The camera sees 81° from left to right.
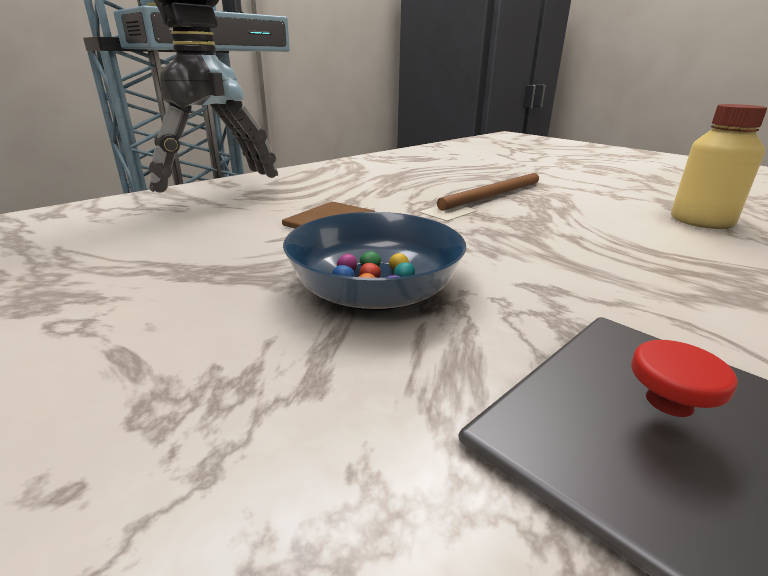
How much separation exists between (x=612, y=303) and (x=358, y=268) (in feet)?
0.910

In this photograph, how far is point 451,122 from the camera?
8.054 ft

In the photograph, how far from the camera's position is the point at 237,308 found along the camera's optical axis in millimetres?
451

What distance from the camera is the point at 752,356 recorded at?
389 millimetres

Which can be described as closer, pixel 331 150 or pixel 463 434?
pixel 463 434

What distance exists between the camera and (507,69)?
7.623 ft

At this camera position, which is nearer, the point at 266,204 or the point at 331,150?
the point at 266,204

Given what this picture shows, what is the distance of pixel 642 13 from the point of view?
100.25 inches

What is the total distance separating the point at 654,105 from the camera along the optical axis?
264.1cm

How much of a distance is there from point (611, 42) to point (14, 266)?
3174mm

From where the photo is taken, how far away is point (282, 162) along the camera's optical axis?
2.377m

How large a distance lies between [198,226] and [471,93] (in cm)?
201.8

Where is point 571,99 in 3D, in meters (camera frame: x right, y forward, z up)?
(1.239, 2.966, 1.246)

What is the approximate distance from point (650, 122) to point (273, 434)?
10.179 ft

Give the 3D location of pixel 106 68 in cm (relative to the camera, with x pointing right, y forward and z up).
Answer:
(-67.7, 109.5, 53.6)

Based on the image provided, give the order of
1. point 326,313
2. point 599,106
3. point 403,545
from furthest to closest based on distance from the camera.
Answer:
point 599,106 > point 326,313 > point 403,545

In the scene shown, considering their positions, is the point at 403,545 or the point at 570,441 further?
the point at 570,441

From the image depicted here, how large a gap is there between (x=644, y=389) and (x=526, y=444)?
0.116 metres

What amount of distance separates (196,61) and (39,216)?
342 mm

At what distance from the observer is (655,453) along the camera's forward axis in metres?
0.276

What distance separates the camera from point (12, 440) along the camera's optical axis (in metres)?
0.294

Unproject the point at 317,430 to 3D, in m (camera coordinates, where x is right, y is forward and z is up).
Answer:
(-0.045, 0.306, -0.097)

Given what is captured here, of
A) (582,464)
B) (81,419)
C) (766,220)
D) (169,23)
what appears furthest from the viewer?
(766,220)
